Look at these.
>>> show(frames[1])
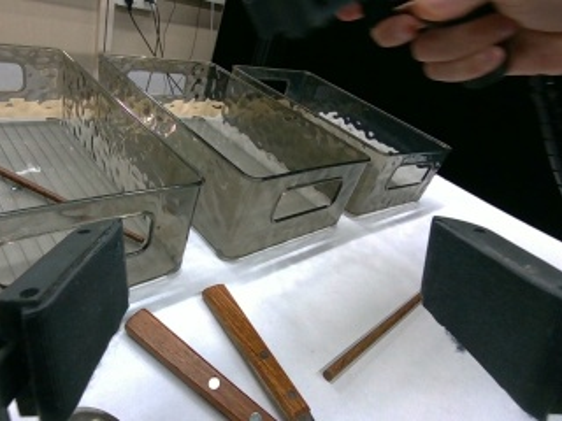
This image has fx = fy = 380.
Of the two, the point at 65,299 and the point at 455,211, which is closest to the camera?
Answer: The point at 65,299.
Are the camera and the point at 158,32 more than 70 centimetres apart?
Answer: Yes.
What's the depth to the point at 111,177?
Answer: 32.5 centimetres.
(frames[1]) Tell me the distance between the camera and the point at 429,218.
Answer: 48.3 centimetres.
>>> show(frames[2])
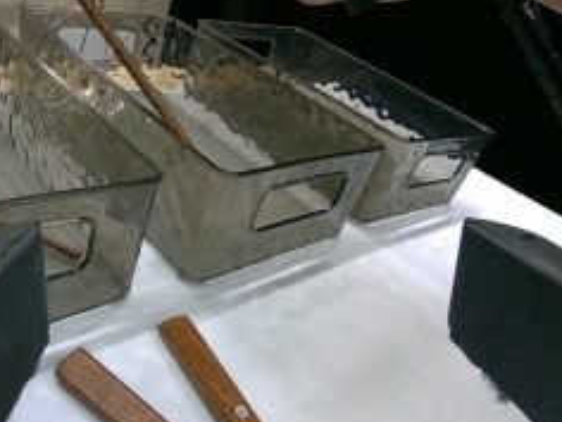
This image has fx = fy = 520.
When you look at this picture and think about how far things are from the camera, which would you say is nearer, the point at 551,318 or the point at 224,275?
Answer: The point at 551,318.
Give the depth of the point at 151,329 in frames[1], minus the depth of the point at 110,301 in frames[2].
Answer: -4.7 centimetres.
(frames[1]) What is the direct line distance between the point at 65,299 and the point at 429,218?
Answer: 47.3 centimetres.
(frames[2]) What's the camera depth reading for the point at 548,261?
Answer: 8.8 centimetres.
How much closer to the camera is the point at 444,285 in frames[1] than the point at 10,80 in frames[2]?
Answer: 23.2 centimetres.
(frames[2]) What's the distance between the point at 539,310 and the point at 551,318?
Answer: 0.2 centimetres.
